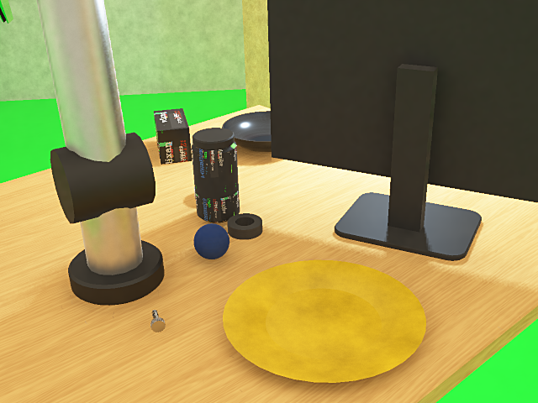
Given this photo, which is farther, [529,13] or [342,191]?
[342,191]

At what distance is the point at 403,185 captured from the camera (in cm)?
106.4

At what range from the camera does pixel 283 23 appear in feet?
3.508

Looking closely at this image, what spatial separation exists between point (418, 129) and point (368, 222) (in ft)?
0.626

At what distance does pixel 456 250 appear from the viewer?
40.56 inches

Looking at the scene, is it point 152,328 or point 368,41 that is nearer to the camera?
point 152,328

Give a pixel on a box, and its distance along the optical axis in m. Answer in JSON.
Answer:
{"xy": [172, 136], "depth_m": 1.371}

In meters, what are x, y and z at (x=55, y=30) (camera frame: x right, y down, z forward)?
(-0.264, -0.211, 0.812)

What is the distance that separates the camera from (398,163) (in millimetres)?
1051

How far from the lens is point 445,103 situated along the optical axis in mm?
1003

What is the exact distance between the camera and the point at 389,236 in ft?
3.529

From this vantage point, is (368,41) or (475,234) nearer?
(368,41)

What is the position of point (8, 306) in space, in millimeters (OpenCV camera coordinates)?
(-374, 150, 946)

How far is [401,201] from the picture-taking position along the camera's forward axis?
107.7 cm

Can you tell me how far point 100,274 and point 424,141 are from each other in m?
0.526

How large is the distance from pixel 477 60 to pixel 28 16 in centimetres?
368.3

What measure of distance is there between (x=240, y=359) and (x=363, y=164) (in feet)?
1.416

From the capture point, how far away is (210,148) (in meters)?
1.087
